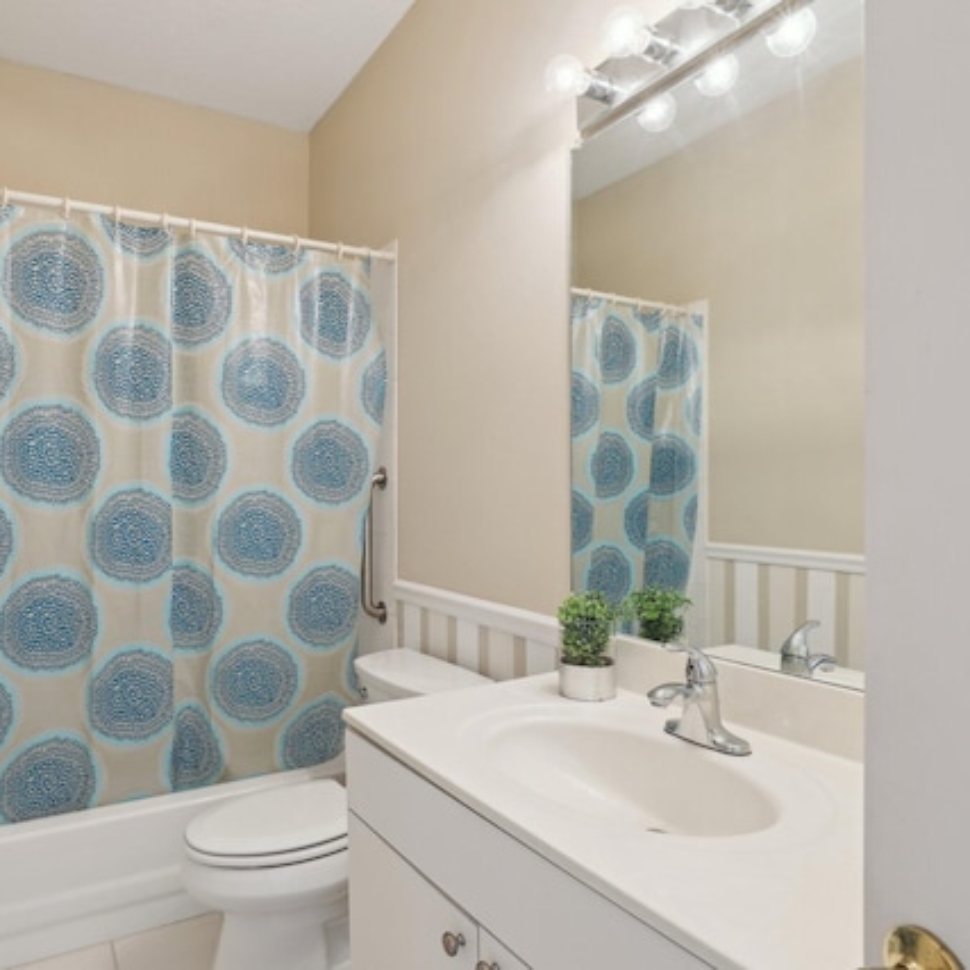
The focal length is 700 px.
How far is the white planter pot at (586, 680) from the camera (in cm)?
127.3
